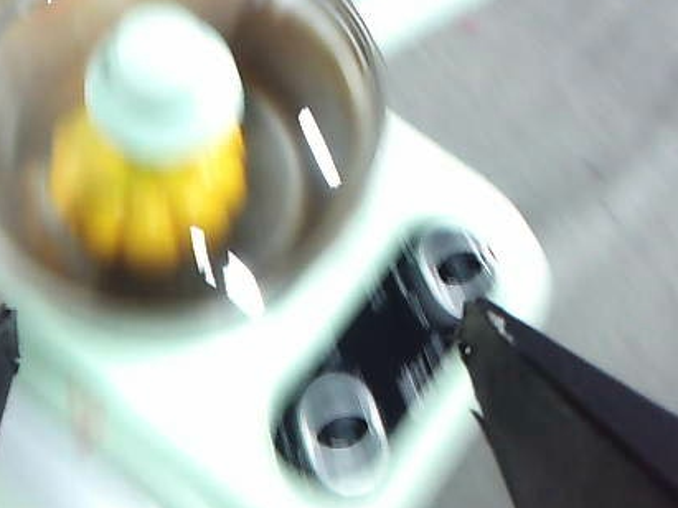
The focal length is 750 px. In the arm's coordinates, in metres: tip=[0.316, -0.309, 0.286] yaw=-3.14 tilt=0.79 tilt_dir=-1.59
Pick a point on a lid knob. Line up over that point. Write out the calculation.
Lid knob: at (165, 79)
Going straight down, the gripper lands at: (235, 422)
Offset right in the picture: about -0.022 m
Offset up in the picture: about 0.084 m
Picture right, in the arm's axes = (cos(yaw), sin(yaw)) = (cos(-3.14), sin(-3.14)) = (-1.000, -0.002)
Picture up, in the arm's axes = (-sin(yaw), cos(yaw)) = (0.002, -1.000)
Move = offset right * picture right + offset up * picture up = -0.022 * (-1.000, -0.002) + 0.084 * (0.002, -1.000) = (0.022, -0.084) m
Goal = tip + move = (0.316, -0.309) + (0.022, -0.084) = (0.338, -0.393) m
Length of the move = sqrt(0.022^2 + (-0.084)^2) = 0.087 m
Lined up before the move (within 0.02 m)? 0.087 >= 0.02, so no
